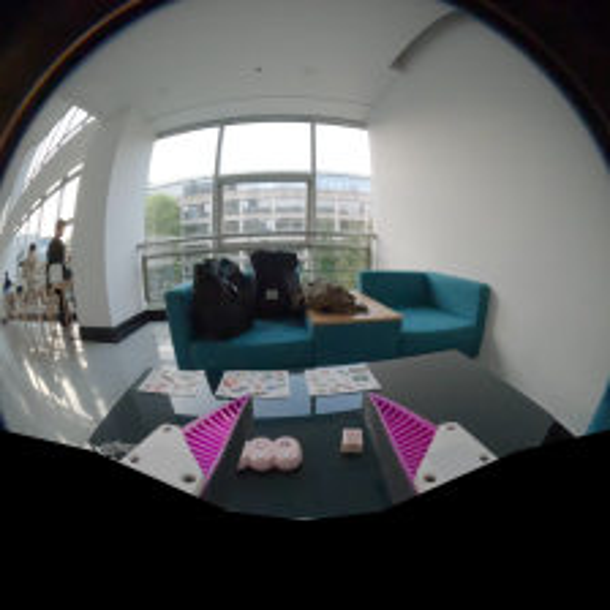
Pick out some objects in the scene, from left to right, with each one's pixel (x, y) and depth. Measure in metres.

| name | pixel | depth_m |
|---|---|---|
| white sticker sheet | [162, 382] | 0.628 |
| black backpack | [221, 292] | 1.056 |
| white sticker sheet | [235, 382] | 0.672 |
| black backpack | [279, 290] | 1.455 |
| brown bag | [319, 295] | 1.180 |
| wooden side table | [339, 339] | 1.091 |
| small pink box | [352, 437] | 0.415 |
| white sticker sheet | [358, 377] | 0.700 |
| teal sofa | [439, 311] | 1.538 |

